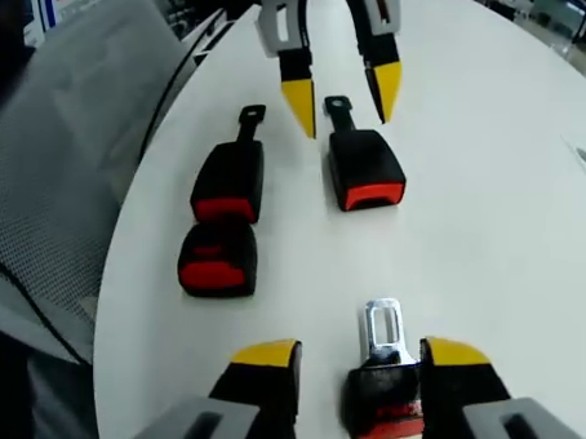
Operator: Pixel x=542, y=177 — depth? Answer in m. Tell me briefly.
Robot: Pixel x=542, y=177 is at a depth of 0.21 m.
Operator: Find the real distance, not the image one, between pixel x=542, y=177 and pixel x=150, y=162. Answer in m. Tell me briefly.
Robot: Going straight from pixel x=542, y=177 to pixel x=150, y=162 covers 0.43 m.
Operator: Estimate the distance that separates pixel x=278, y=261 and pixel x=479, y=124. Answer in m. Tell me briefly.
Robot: Between pixel x=278, y=261 and pixel x=479, y=124, the distance is 0.28 m.
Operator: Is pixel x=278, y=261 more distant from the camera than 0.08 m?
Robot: Yes
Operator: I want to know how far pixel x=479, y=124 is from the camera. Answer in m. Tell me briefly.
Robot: Relative to the camera, pixel x=479, y=124 sits at a depth of 0.26 m.
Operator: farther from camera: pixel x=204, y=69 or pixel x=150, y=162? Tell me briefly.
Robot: Of pixel x=204, y=69 and pixel x=150, y=162, the one farther from the camera is pixel x=204, y=69.
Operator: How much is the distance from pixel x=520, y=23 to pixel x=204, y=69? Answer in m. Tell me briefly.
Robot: The straight-line distance between pixel x=520, y=23 and pixel x=204, y=69 is 5.18 m.
